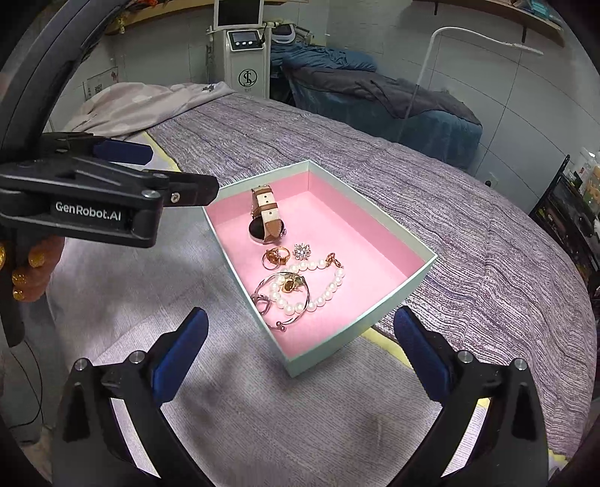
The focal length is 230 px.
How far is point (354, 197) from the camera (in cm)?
24.4
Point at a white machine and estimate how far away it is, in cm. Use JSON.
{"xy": [238, 56], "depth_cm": 111.3}
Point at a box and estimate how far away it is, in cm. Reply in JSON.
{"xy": [384, 261], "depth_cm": 23.3}
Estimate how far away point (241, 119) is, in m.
0.501
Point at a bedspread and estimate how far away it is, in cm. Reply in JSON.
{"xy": [488, 241], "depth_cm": 25.3}
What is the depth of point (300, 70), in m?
1.315
